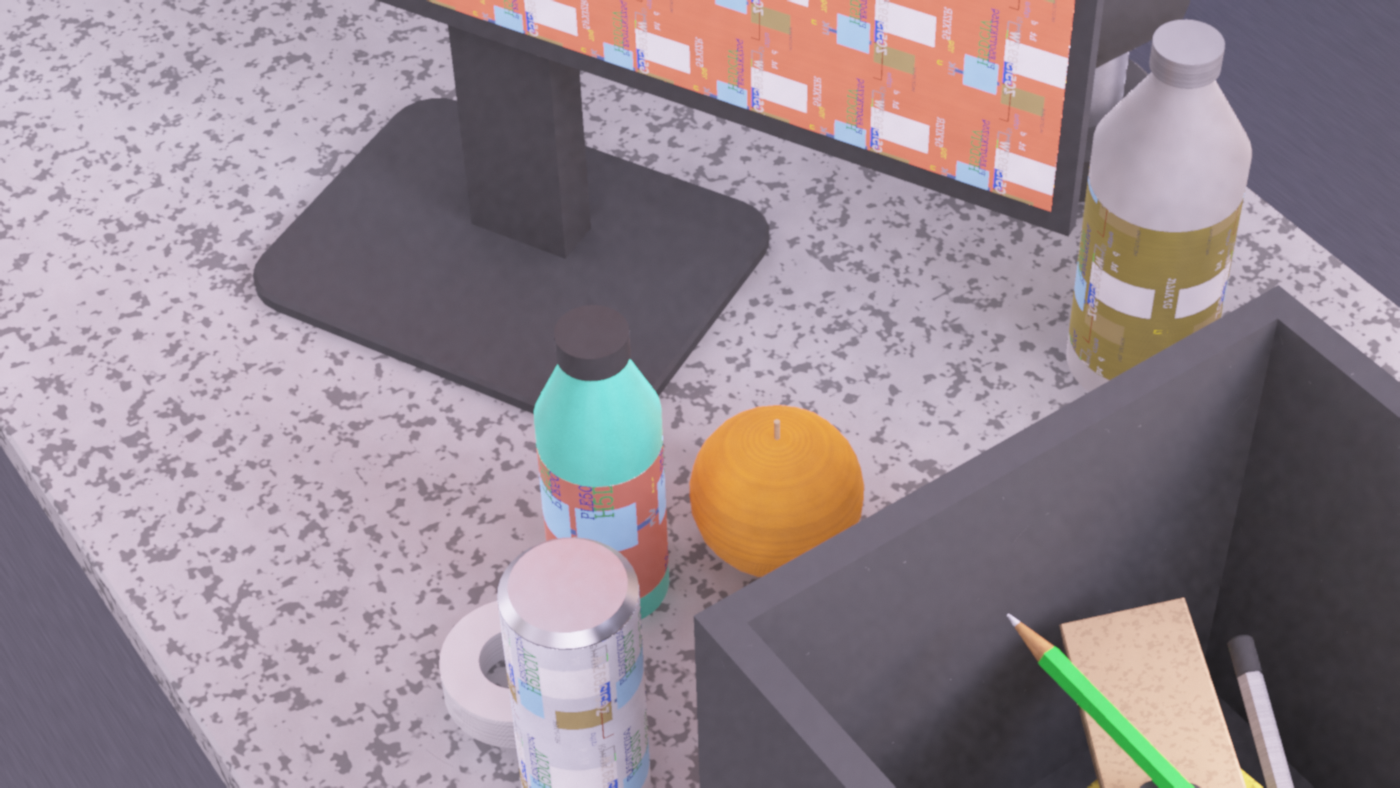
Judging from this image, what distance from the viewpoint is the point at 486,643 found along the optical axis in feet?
3.435

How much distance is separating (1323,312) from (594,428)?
0.407m

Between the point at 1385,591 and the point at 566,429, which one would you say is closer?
the point at 1385,591

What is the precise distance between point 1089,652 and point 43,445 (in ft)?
1.719

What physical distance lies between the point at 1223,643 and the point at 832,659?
0.242 meters

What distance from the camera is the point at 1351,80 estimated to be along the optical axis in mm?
2508

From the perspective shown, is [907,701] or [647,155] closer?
[907,701]

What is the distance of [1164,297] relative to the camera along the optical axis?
3.610 feet

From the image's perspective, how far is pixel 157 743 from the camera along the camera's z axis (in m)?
1.980

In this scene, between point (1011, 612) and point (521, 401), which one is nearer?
point (1011, 612)

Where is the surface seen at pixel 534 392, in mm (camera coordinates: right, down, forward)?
(-78, -1, 1157)

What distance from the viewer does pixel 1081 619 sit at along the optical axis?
94.2cm

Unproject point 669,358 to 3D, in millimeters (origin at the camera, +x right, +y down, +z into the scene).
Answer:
(-14, -17, 1170)

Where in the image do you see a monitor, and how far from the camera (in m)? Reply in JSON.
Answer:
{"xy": [636, 230], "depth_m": 1.231}

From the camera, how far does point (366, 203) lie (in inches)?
49.16

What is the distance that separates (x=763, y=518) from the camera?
3.421 ft

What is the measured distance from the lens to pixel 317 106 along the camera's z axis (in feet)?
4.319

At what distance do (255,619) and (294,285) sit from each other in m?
0.199
